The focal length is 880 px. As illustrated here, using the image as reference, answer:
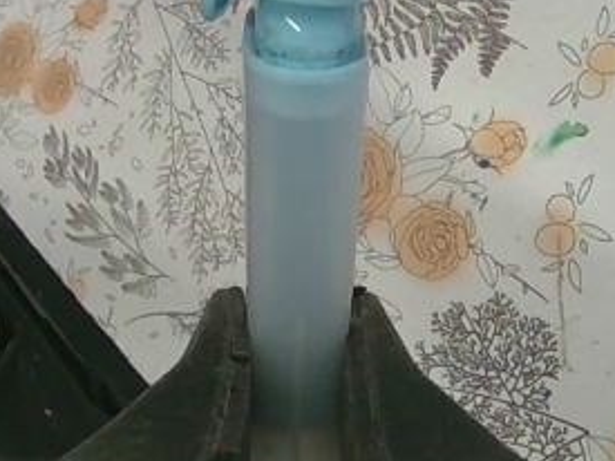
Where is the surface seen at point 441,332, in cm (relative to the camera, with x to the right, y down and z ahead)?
(4.4, 3.3, 29.1)

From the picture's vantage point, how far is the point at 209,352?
11.4cm

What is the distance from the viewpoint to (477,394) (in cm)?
28.1

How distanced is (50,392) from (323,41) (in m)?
0.325

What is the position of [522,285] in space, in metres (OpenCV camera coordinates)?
(0.068, 0.017, 0.280)

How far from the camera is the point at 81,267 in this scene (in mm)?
384

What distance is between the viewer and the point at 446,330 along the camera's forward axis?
0.290m

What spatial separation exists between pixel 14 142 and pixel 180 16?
0.108 meters

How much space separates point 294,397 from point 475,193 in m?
0.187

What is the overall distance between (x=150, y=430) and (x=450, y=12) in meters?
0.255

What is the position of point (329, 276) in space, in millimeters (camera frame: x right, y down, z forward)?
(3, 6, 111)

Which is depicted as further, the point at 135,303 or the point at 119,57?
the point at 119,57

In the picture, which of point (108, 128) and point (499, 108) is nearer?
point (499, 108)

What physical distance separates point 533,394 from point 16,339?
0.788ft

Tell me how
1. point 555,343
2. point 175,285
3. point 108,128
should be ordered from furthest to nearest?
point 108,128, point 175,285, point 555,343

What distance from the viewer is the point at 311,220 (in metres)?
0.105

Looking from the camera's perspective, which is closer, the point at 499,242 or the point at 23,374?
the point at 499,242

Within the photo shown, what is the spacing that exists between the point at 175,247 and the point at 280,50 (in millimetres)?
271

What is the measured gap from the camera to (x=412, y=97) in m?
0.314

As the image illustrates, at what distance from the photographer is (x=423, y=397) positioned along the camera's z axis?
3.86 inches

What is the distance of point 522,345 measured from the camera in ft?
0.906

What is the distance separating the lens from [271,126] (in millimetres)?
99

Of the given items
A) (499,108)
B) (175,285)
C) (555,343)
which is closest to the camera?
(555,343)
